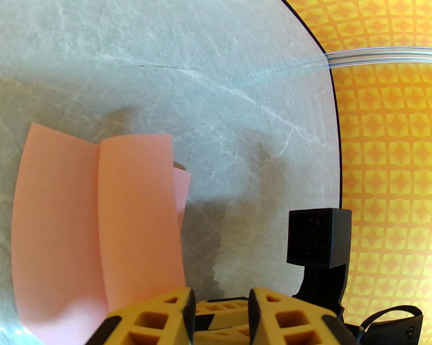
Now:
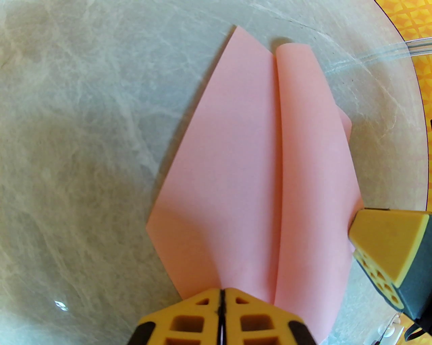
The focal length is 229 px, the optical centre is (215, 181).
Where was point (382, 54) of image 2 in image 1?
[280, 75]
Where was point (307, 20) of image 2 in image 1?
[168, 58]
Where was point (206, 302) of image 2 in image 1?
on the gripper
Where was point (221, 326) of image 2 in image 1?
on the gripper
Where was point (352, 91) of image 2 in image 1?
[217, 130]
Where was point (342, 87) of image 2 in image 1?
[201, 129]
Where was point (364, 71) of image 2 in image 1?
[243, 101]
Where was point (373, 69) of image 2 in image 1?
[259, 96]
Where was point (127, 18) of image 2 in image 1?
out of view
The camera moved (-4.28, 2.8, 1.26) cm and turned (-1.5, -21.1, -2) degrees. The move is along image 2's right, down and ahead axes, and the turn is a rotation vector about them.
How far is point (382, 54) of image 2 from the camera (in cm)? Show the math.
Same point in image 1: (280, 75)
Lens distortion: too large to triangulate
Depth ≈ 18.1 cm
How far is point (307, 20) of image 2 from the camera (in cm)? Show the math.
Same point in image 1: (168, 58)
Lens distortion: too large to triangulate
Depth ≈ 11.3 cm
